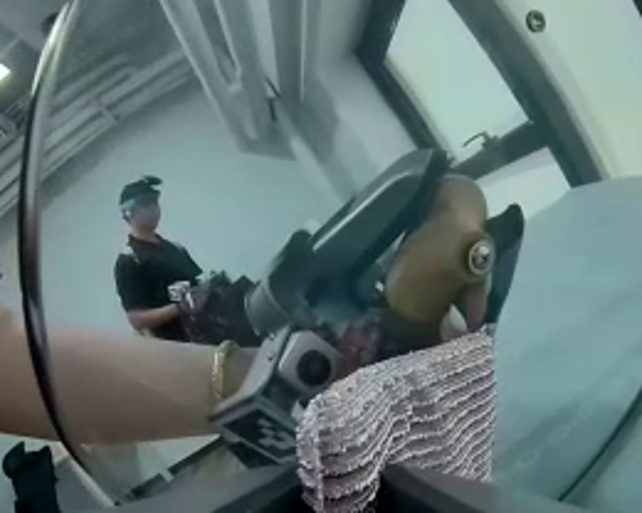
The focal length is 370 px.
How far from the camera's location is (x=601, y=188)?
0.644 m

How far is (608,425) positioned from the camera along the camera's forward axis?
0.184 metres

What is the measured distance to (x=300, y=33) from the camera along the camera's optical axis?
183.5 cm

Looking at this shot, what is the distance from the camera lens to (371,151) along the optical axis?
1986 millimetres

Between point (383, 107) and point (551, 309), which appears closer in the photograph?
point (551, 309)

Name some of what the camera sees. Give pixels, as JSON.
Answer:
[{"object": "mesh scrubber", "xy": [393, 435]}]

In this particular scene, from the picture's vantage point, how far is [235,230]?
285.7cm

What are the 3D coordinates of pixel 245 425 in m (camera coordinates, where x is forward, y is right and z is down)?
(0.186, -0.041, 0.090)

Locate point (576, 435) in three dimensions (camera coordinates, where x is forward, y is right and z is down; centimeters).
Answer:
(19.5, 16.7, 11.6)

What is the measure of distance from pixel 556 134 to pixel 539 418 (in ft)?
3.611

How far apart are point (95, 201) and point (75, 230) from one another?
29.8 cm

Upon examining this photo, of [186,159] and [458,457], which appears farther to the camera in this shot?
[186,159]

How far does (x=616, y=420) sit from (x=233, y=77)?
2.229 metres

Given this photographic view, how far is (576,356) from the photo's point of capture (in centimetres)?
26.8

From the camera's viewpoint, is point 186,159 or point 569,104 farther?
point 186,159

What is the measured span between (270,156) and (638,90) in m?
2.456

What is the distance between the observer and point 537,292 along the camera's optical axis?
0.431 metres

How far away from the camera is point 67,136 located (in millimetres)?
2527
